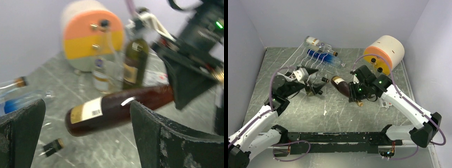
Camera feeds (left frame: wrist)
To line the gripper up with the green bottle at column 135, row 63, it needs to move 12 cm to the right.
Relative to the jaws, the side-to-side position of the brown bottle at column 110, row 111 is 4 cm to the right.
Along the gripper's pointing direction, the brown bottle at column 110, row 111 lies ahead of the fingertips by 7 cm.
